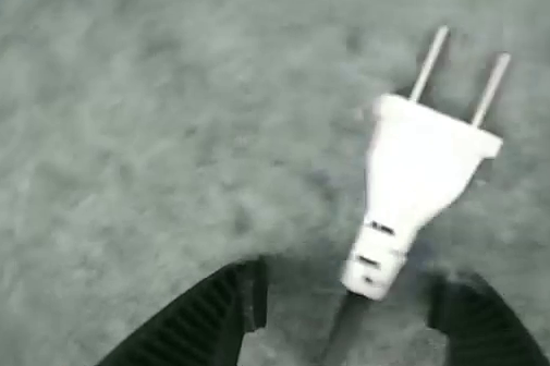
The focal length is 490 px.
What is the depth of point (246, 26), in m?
0.094
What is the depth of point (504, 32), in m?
0.093
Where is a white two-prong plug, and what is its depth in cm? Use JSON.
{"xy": [426, 163], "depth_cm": 10.7}
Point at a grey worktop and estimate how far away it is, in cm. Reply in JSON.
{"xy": [109, 93], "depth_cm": 10.1}
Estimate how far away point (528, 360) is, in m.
0.089
